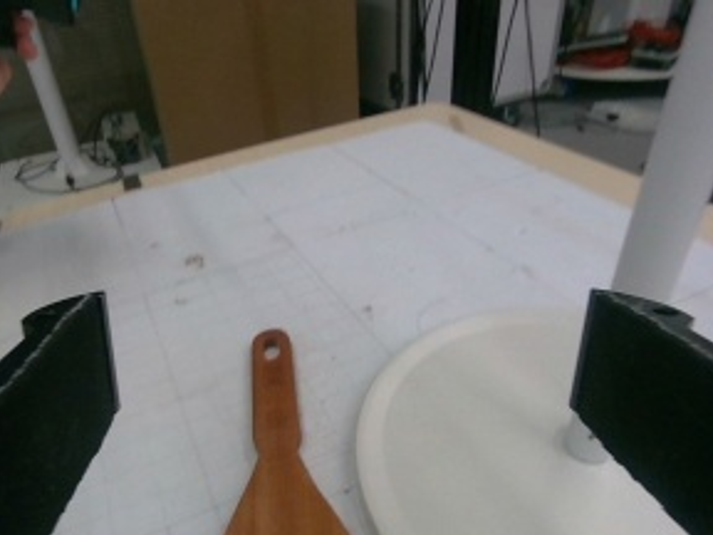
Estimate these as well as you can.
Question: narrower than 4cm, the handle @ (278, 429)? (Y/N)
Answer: Y

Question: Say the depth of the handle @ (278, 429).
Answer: Approx. 27.7cm

